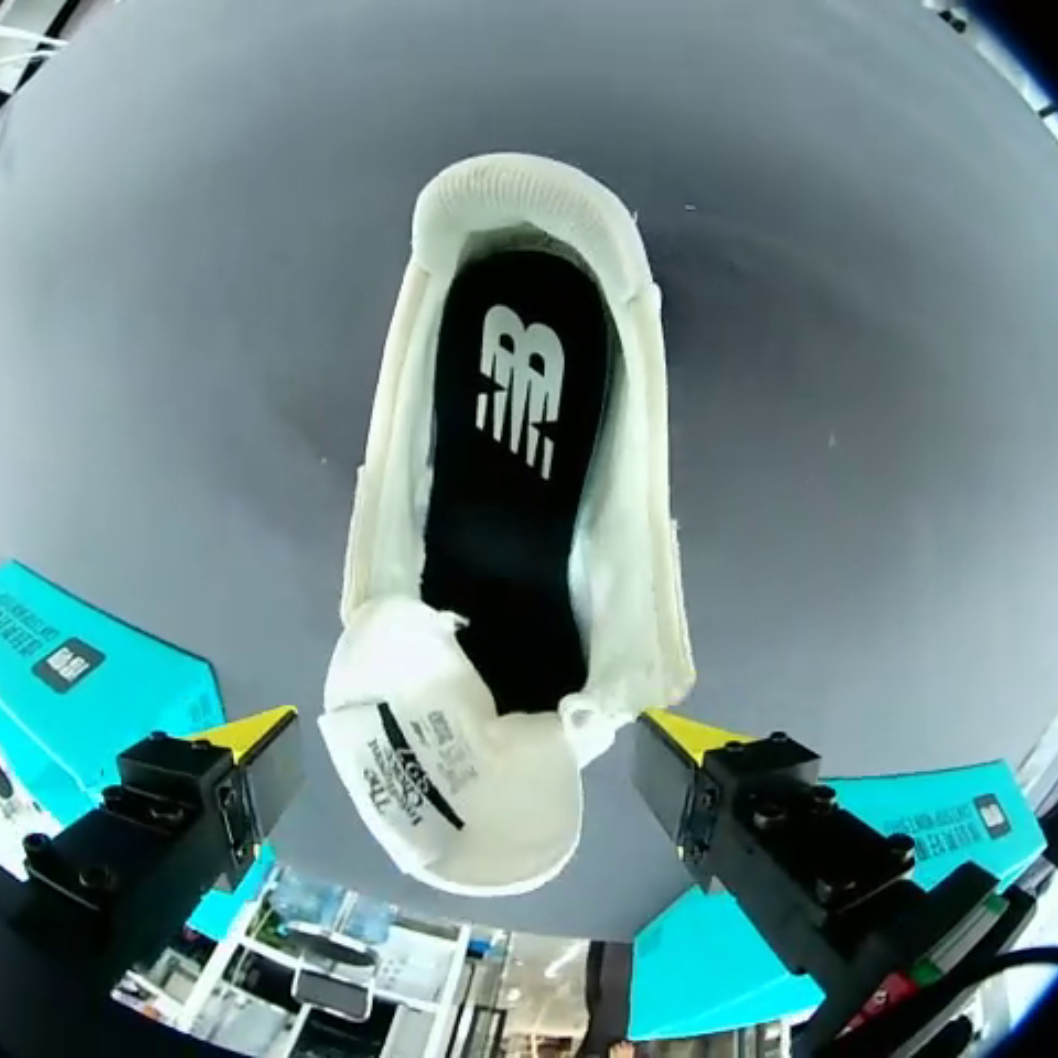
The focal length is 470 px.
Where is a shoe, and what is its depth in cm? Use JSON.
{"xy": [558, 571], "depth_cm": 17.3}
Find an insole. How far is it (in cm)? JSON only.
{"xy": [525, 329], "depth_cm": 14.5}
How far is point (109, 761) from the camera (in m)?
0.195
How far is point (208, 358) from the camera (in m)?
0.212
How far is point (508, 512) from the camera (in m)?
0.172
